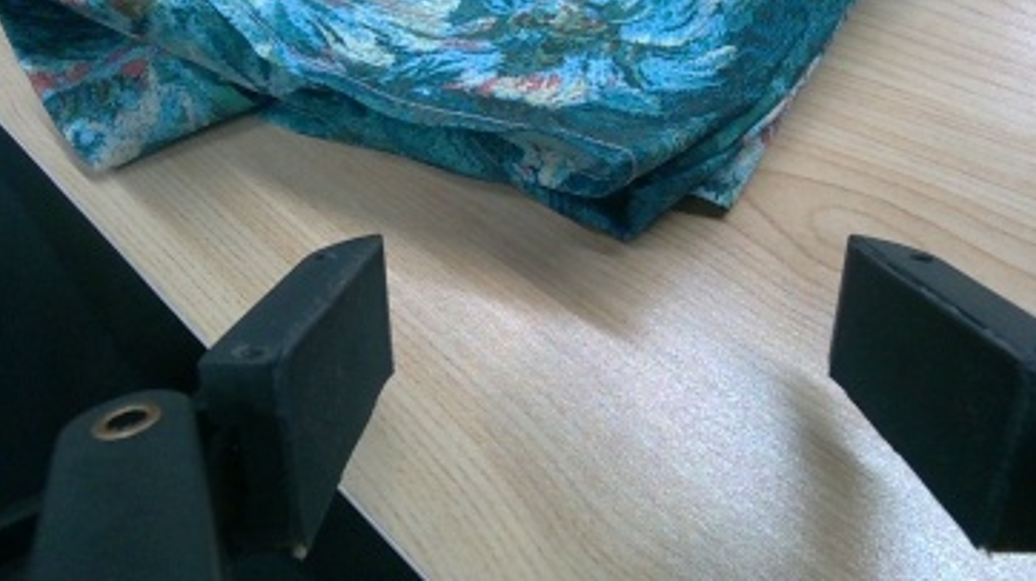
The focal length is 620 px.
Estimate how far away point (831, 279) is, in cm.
12.5
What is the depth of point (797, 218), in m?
0.135
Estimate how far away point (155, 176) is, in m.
0.171
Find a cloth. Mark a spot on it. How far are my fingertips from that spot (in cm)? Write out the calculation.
Where the fingertips would meet: pixel (605, 284), depth ≈ 11.2 cm
Cloth: pixel (525, 24), depth ≈ 16.9 cm
Forward = object depth − fingertip depth = 16.9 − 11.2 = 5.7 cm
Right of the fingertips ≈ -1.7 cm
Down from the fingertips ≈ -6.7 cm
Distance = √(forward² + right² + down²) = √(5.7² + (-1.7)² + (-6.7)²) = 9.0 cm
